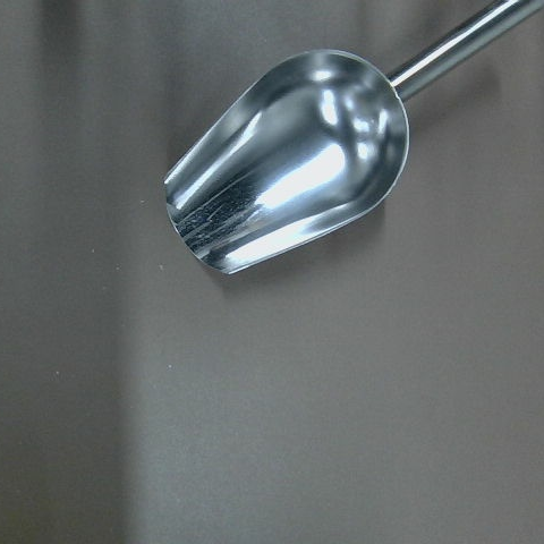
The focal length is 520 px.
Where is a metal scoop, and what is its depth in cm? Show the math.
Pixel: (305, 153)
Edge pixels: (298, 55), (403, 161)
Size in the image = √((403 - 298)² + (161 - 55)²) = 149 px
True size ≈ 8.3 cm
Distance from the camera = focal length · true size / size in the image = 520 · 8.3 / 149 = 29.0 cm
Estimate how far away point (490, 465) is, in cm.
34.3
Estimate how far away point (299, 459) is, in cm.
33.7
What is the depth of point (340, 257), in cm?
33.4
